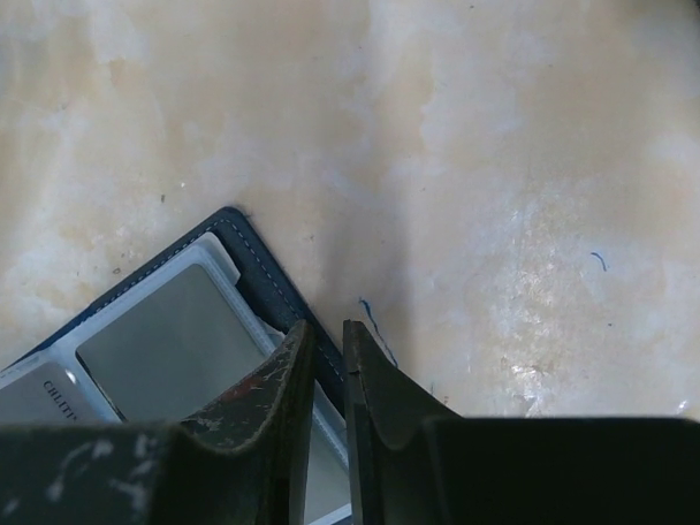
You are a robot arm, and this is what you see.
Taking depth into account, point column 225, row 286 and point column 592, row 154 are 4.3in apart.
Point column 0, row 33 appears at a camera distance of 5.9in.
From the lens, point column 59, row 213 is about 6.2in away.
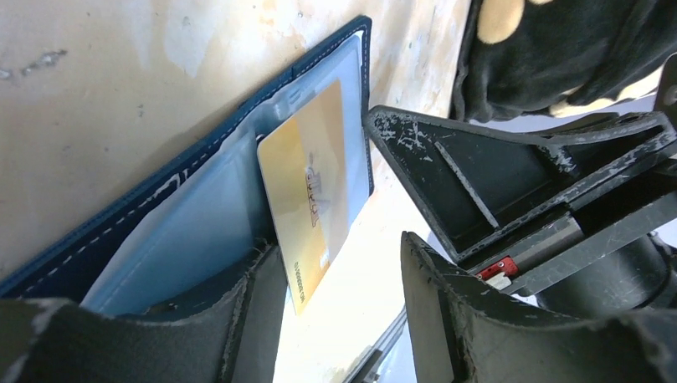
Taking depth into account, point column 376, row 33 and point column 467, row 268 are 4.6in apart.
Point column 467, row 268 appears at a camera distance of 6.1in.
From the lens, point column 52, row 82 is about 2.5in away.
